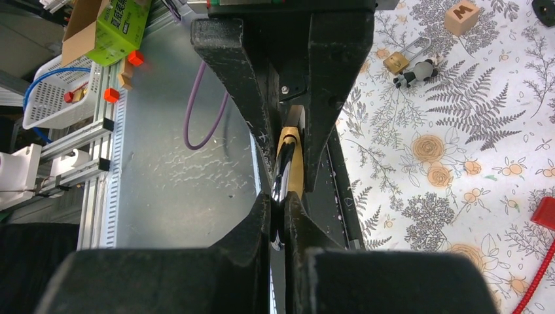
Can you tell me which is farther away, point <74, 43> or point <503, 110>?
1: point <503, 110>
2: point <74, 43>
=> 2
What's the depth of point <292, 216> in this frame?
1: 0.05 meters
2: 0.07 meters
3: 0.10 meters
4: 0.15 meters
=> 3
Tell me the distance from the camera to point <171, 19>.
1: 1.53 meters
2: 0.73 meters
=> 2
More than 0.07 meters between the camera and point <239, 39>?
1: No
2: Yes
=> 2
In terms of depth, which comes first from the camera: point <39, 244> or point <488, 248>?
1: point <488, 248>
2: point <39, 244>
=> 1
